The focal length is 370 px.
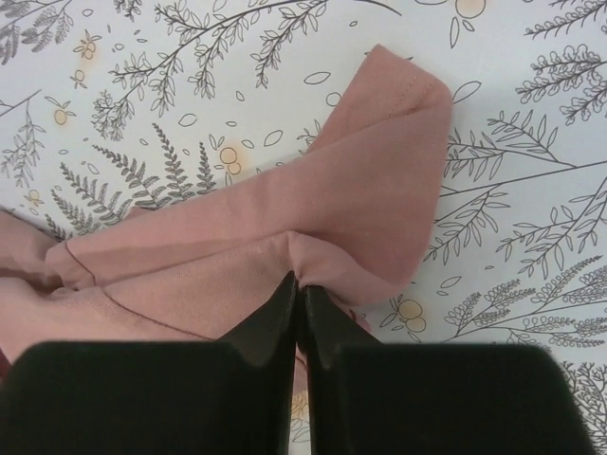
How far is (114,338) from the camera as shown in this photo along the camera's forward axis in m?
0.176

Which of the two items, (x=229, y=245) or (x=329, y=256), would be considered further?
(x=229, y=245)

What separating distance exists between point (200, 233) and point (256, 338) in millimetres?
101

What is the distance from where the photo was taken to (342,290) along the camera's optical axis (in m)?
0.141

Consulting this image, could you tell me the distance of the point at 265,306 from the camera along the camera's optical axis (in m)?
0.104

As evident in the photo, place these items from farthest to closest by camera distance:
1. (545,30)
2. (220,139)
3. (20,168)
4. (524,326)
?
(20,168), (220,139), (524,326), (545,30)

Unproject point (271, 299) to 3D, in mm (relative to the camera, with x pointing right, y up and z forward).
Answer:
(-10, -20, 111)

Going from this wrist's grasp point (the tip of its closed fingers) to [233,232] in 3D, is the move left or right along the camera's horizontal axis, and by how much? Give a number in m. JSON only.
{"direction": "left", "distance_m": 0.030}

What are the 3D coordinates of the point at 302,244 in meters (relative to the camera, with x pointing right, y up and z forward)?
(-0.001, -0.005, 0.147)

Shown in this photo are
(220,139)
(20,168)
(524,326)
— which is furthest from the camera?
(20,168)

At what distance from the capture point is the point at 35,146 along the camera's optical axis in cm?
21.5

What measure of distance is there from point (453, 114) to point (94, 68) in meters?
0.175

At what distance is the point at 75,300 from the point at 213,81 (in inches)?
4.89

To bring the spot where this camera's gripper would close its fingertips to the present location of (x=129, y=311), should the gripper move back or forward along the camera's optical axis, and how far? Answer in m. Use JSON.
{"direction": "forward", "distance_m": 0.022}

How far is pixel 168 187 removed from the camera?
0.628 ft

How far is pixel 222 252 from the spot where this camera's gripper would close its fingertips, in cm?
3.8

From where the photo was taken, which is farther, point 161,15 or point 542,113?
point 161,15

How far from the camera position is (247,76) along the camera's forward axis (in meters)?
0.163

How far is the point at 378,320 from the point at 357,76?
10.7 cm

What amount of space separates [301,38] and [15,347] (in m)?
0.215

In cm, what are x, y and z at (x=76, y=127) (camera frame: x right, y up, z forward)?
(-12.4, 5.7, 20.1)

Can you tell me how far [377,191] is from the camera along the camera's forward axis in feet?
0.481

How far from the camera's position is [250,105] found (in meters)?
0.166

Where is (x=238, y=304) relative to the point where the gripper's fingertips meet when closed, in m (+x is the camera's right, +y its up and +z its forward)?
(-0.027, -0.012, 0.011)

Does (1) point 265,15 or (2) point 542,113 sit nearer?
(2) point 542,113

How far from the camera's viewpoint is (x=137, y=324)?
17.1 centimetres

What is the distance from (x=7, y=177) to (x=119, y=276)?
0.113 meters
